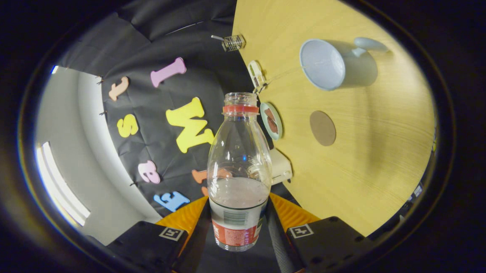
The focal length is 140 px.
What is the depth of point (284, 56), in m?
0.273
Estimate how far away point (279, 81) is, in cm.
37.7
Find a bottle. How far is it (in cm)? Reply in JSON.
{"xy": [238, 168], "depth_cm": 9.9}
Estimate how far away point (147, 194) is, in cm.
92.3
